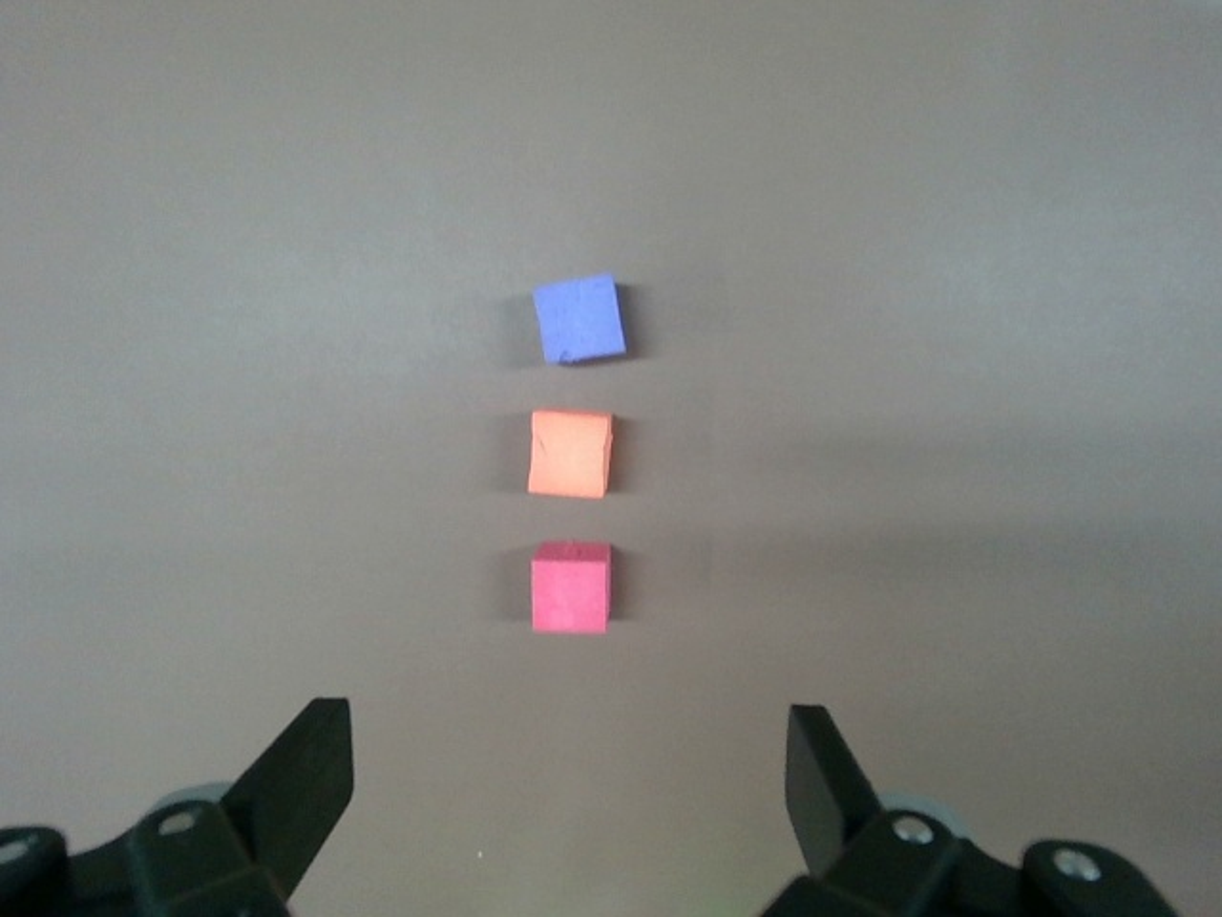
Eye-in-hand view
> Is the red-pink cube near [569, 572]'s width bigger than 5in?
no
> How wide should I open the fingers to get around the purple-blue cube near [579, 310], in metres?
0.059m
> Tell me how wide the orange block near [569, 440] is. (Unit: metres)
0.060m or so.
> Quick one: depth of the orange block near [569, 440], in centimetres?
Roughly 57.8cm.
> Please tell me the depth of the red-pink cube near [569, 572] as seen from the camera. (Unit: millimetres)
Depth: 590mm.
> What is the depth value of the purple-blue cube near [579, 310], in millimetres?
561mm from the camera.
